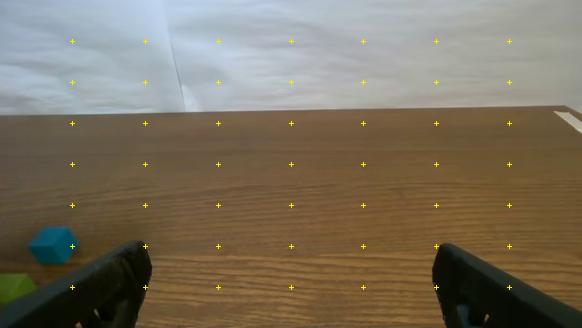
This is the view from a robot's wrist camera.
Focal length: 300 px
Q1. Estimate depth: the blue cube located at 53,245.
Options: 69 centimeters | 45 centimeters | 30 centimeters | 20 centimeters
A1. 30 centimeters

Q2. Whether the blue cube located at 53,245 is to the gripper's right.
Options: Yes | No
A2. No

